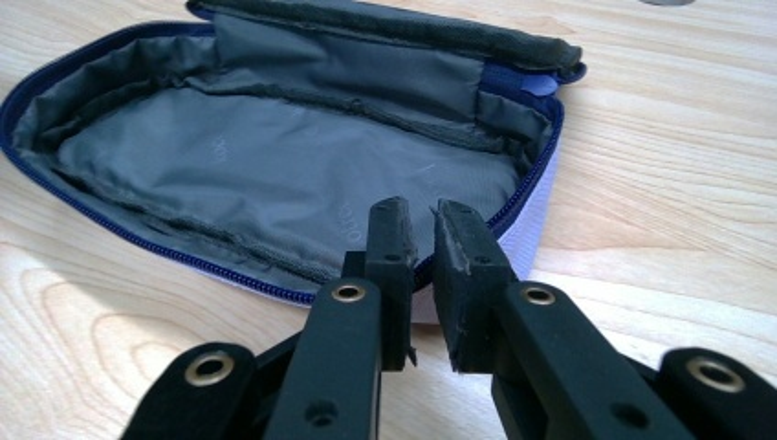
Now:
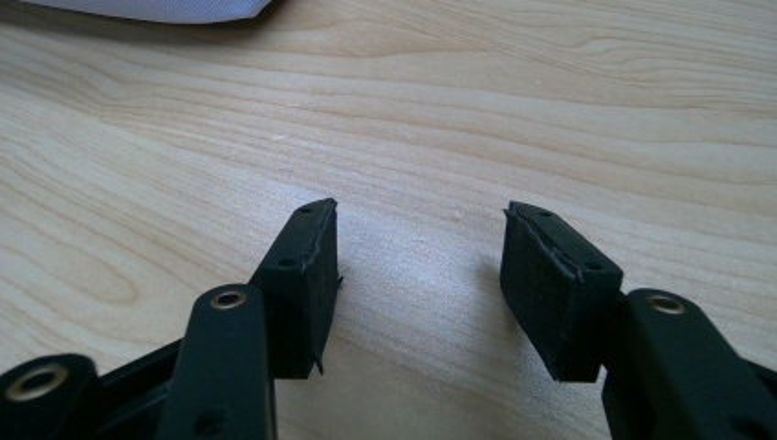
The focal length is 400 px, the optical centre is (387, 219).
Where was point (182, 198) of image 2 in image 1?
[426, 414]
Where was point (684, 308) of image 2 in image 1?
on the gripper
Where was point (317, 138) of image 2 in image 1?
hidden
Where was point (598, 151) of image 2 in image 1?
out of view
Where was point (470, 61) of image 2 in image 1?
[688, 262]
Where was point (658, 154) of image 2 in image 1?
out of view
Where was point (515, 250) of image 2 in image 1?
on the gripper
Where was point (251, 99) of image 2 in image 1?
hidden
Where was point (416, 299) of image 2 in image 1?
out of view
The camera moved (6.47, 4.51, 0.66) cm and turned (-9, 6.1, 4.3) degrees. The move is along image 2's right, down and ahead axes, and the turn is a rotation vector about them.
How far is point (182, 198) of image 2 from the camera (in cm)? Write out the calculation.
Match in image 1: (426, 414)
Lens distortion: small
With the camera's turn undone = (426, 414) rotated by (9, -6.1, -4.3) degrees = (393, 339)
Parallax in x = 393 - 182 = 211 px
Pixels from centre = 393 - 387 = 6 px
Depth = (focal length * move right - pixels from centre * move ahead) / parallax = (400 * 6.47 - 6 * 0.66) / 211 = (2588 - 3.96) / 211 = 2584.04 / 211 = 12.2 cm
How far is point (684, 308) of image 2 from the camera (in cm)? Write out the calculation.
Match in image 1: it moves with the camera, so can't triangulate
Estimated depth: about 6.4 cm
